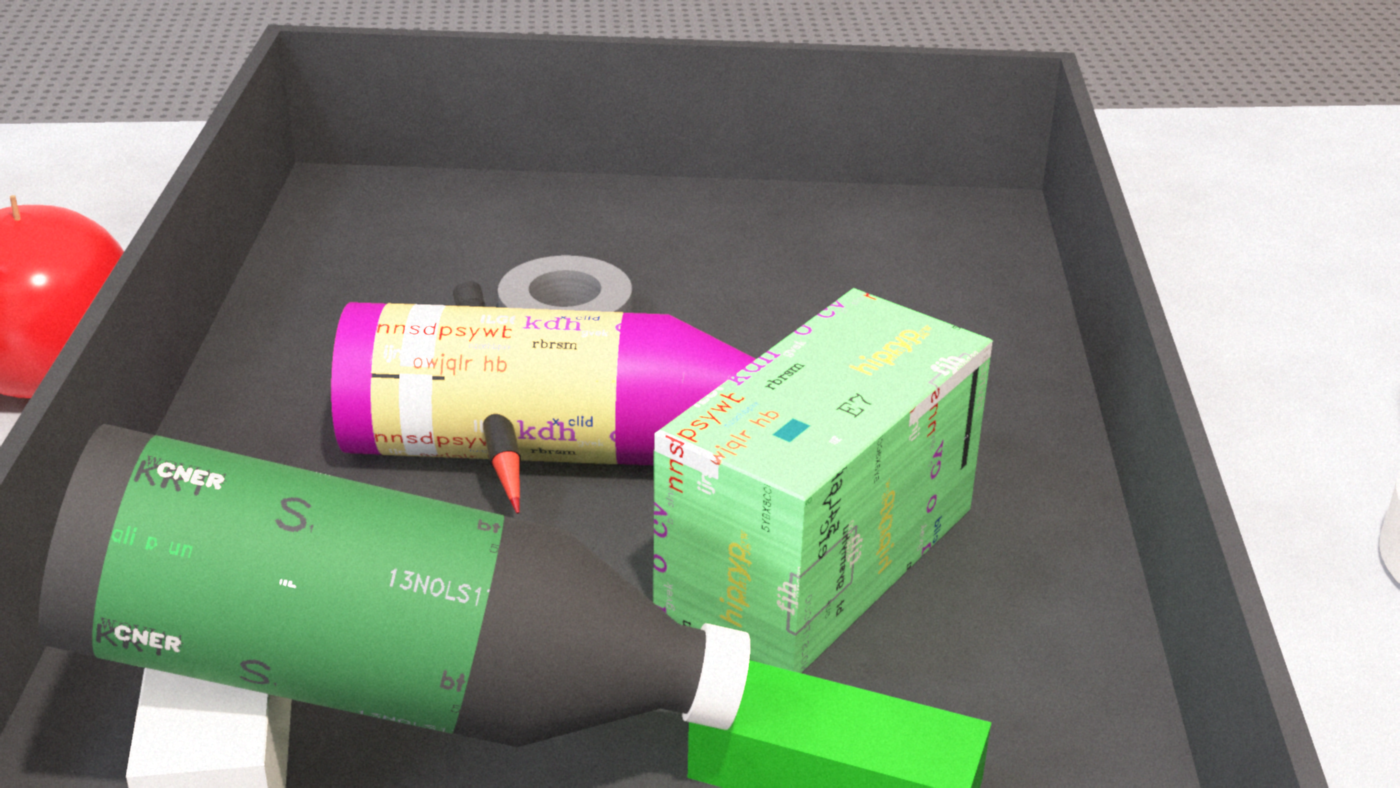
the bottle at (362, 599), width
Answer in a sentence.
A grasp on the bottle at (362, 599) requires a jaw opening of about 6.4 centimeters.
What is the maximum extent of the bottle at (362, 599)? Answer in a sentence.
The physical length of the bottle at (362, 599) comes to roughly 20.1 centimeters.
